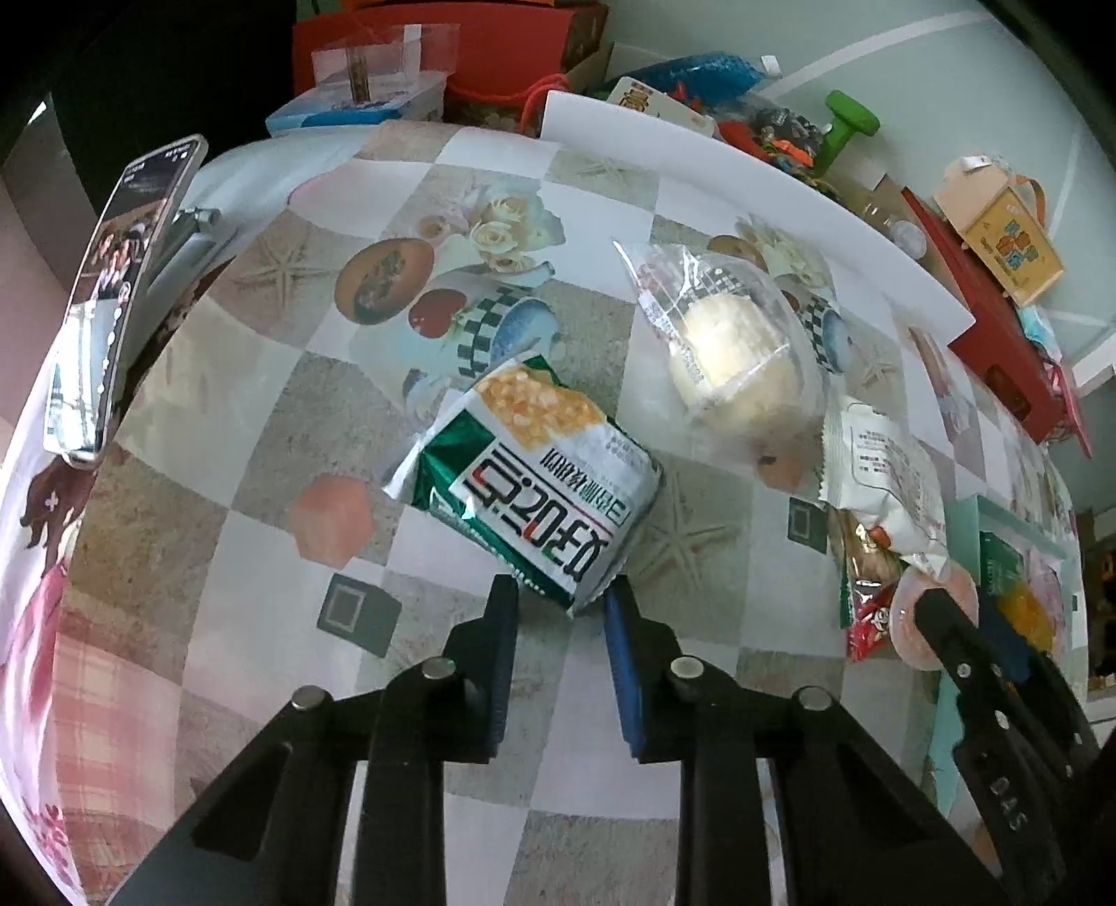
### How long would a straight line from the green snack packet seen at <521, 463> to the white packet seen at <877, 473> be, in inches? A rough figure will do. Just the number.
5

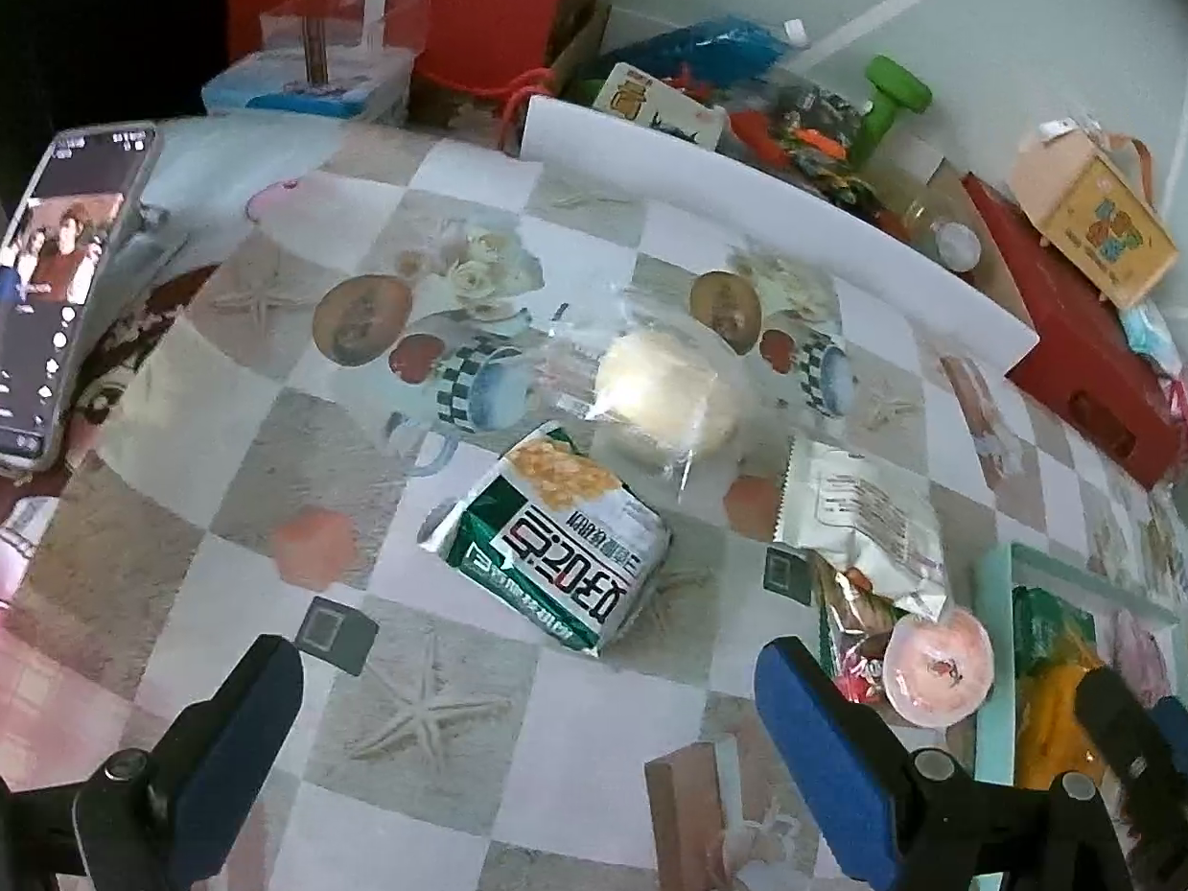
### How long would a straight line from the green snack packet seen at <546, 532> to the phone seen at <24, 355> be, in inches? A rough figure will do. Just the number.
9

